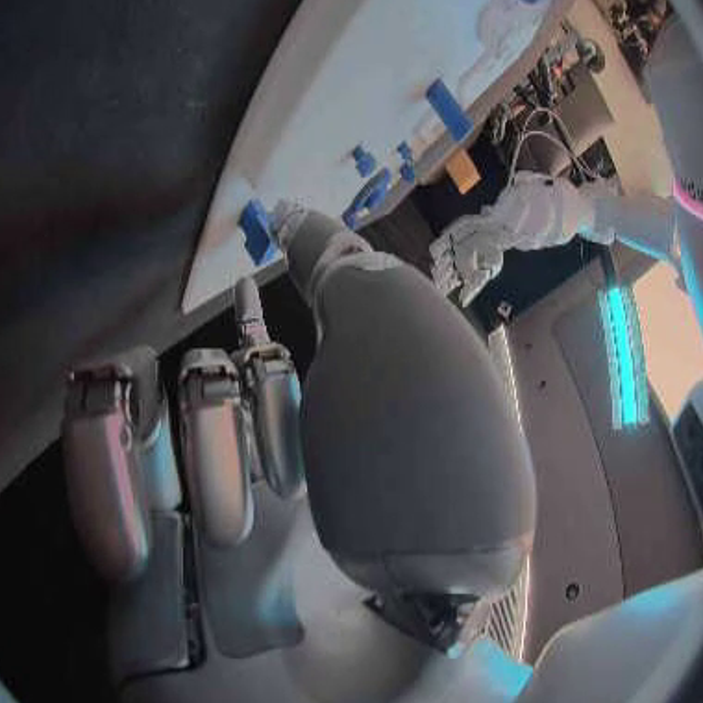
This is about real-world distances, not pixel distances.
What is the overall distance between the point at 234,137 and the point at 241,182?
0.02 meters

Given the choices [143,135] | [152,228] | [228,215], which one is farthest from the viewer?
[228,215]

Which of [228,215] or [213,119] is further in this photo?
[228,215]

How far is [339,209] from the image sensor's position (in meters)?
0.27

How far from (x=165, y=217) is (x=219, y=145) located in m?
0.04

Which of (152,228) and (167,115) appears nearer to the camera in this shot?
(167,115)

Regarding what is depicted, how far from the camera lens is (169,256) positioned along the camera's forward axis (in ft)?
0.35

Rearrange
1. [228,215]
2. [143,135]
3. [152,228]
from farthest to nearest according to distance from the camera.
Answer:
[228,215]
[152,228]
[143,135]

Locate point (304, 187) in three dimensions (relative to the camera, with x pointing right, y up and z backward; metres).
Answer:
(-0.030, 0.087, -0.149)

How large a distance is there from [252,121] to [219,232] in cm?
6.1

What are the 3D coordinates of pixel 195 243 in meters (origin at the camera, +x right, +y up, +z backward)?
(-0.088, 0.049, -0.118)

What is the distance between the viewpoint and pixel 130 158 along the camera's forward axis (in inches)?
1.88

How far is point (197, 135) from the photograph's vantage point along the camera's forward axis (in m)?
0.06

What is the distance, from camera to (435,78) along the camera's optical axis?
12.5 centimetres

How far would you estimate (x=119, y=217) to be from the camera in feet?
0.20

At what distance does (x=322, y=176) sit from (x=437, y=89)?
0.10 m

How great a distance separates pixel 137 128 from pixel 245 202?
0.245ft

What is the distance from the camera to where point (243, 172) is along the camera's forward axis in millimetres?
92

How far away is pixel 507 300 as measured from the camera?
2.50m

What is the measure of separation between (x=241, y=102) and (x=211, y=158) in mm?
23

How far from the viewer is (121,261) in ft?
0.25

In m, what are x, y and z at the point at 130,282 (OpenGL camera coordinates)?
(-0.110, 0.026, -0.092)
